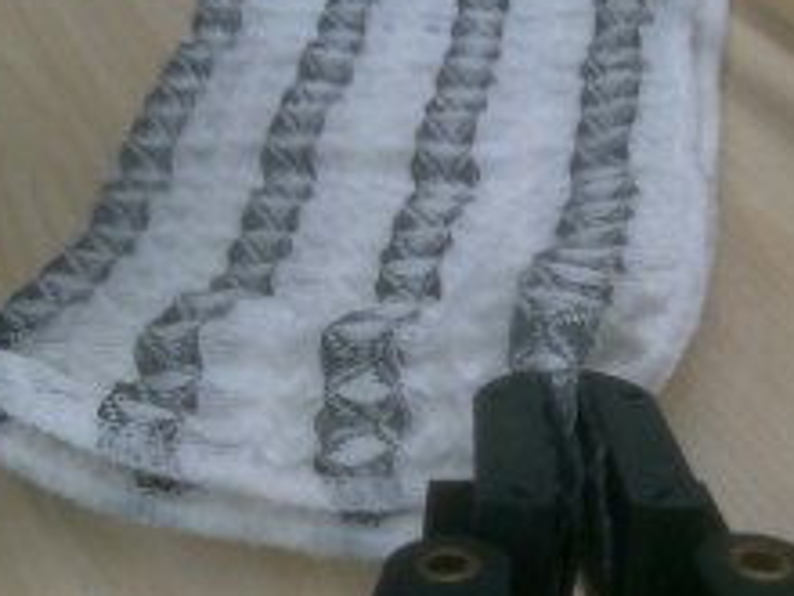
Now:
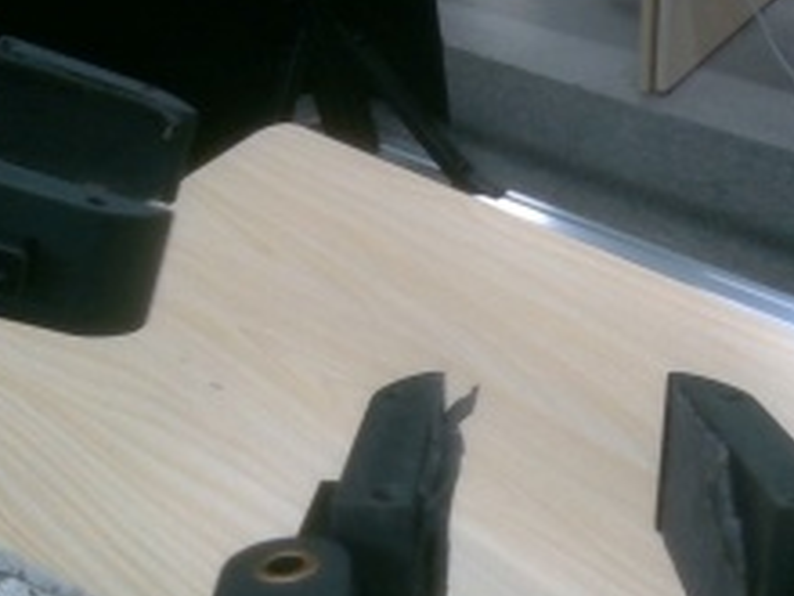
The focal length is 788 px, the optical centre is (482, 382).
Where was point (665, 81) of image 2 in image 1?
out of view
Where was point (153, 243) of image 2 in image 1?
moved
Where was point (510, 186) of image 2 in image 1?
out of view
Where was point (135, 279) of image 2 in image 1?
moved
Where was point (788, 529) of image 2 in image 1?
on the gripper
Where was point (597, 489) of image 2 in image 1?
out of view
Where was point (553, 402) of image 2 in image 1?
out of view
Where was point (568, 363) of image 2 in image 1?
out of view
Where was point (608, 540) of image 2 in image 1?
out of view
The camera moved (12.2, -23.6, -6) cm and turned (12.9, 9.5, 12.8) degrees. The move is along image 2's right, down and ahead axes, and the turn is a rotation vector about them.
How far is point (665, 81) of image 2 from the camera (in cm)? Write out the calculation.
In image 1: out of view, so can't triangulate
Depth by eye ≈ 163.4 cm
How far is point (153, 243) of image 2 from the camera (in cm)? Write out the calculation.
In image 1: it moved, so can't triangulate
Depth by eye ≈ 11.4 cm
